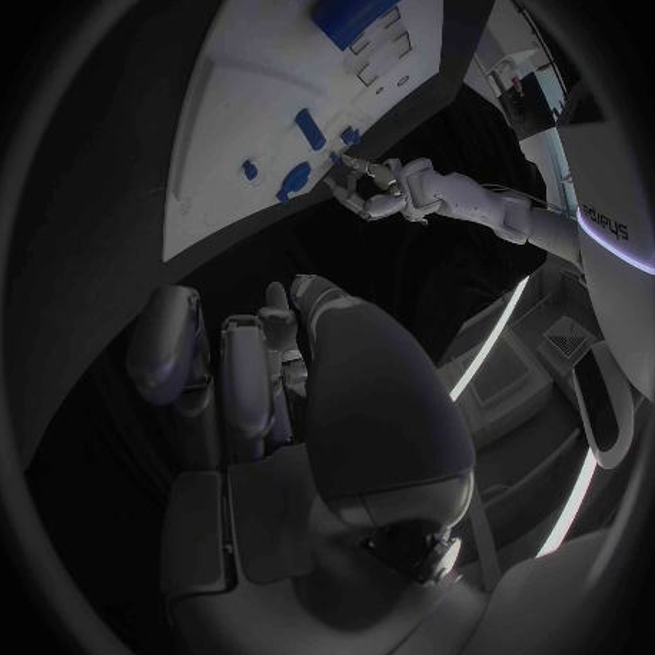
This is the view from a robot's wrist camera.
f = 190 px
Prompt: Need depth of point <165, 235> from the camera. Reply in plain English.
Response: 15.4 centimetres or so.

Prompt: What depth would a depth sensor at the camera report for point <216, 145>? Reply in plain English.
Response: Estimated at 11.3 centimetres.

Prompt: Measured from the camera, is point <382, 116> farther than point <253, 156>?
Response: yes

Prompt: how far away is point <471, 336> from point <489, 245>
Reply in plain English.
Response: I'd say 220.4 centimetres.

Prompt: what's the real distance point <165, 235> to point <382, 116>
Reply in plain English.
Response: Approximately 42.3 centimetres.

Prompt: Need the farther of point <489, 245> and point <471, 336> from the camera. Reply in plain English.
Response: The farther one is point <471, 336>.

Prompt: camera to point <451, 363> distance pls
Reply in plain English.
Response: I'd estimate 287.9 centimetres.

